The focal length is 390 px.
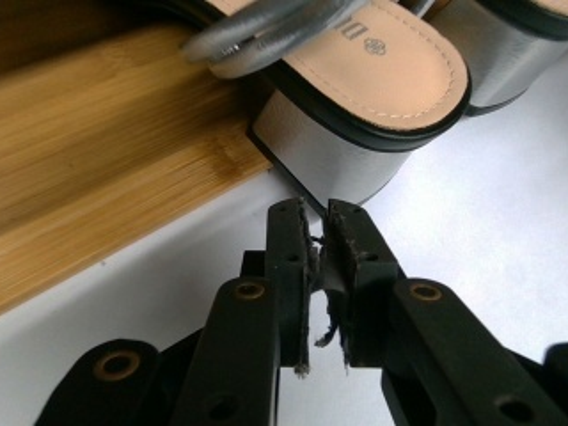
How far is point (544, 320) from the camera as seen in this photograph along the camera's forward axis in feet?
0.543

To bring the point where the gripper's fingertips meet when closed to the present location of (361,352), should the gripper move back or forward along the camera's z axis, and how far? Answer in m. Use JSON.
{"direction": "back", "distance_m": 0.037}

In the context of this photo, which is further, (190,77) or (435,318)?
(190,77)

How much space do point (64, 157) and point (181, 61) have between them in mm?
63

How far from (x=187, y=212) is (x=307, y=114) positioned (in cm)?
6.0

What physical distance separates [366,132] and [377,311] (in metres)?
0.050

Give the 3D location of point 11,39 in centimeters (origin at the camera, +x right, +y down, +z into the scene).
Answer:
(-10.9, -6.9, 15.2)

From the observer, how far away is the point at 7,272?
0.118 meters

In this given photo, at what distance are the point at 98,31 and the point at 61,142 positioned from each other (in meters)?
0.056

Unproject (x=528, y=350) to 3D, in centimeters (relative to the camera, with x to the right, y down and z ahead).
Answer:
(10.1, 5.7, 15.9)

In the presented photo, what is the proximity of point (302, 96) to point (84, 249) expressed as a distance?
85 millimetres

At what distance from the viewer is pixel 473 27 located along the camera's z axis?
154 millimetres

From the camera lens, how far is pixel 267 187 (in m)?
0.159

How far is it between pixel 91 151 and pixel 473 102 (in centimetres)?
16.6

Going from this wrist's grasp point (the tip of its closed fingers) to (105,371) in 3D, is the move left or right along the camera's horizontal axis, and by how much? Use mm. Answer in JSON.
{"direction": "left", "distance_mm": 35}

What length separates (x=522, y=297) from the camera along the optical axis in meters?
0.167

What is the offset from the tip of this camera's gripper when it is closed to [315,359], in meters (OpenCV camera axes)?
(0.002, 0.045, 0.026)

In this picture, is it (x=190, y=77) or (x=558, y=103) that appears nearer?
(x=190, y=77)

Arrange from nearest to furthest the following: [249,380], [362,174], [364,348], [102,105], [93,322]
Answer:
[249,380] < [364,348] < [362,174] < [93,322] < [102,105]

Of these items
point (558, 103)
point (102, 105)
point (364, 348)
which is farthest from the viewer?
point (558, 103)

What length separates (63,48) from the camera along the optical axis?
0.156 m

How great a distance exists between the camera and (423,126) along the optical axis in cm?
10.5

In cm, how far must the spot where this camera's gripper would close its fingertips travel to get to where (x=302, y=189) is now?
3.3

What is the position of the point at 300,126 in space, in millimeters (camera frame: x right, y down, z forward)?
(5, -23, 105)

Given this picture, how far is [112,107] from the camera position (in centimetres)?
15.1

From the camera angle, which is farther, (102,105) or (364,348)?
(102,105)

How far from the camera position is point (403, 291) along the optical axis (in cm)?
7.0
